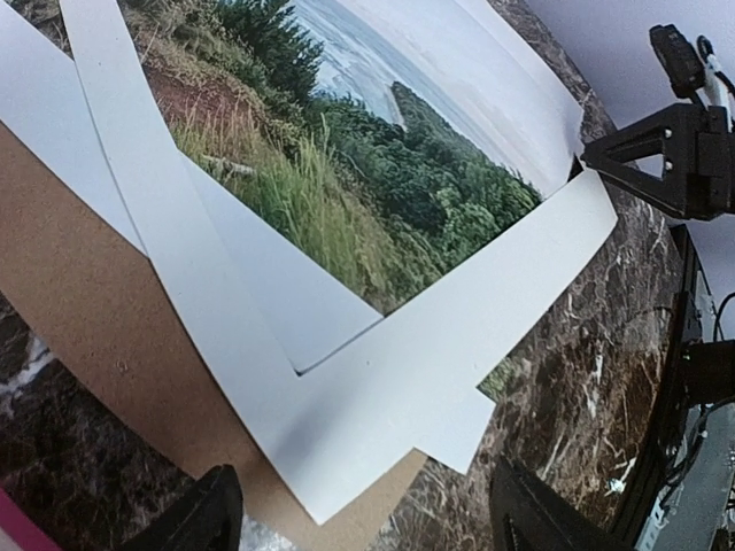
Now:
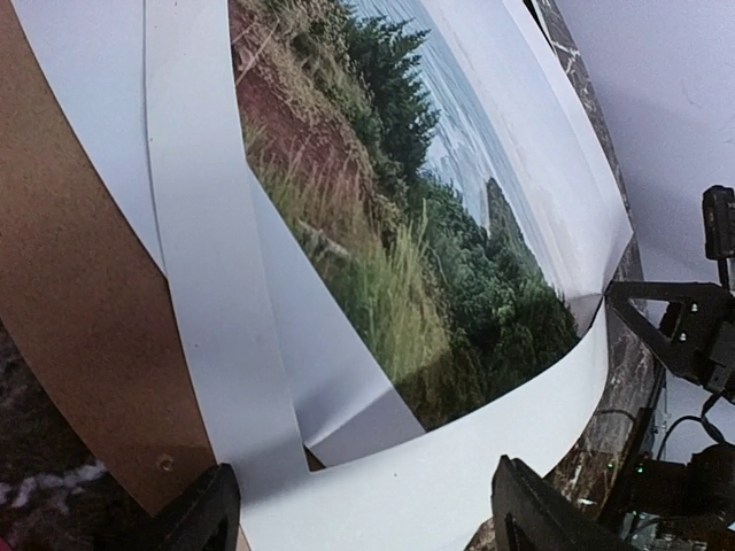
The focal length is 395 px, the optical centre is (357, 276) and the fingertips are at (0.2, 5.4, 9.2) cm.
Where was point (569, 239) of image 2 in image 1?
[508, 121]
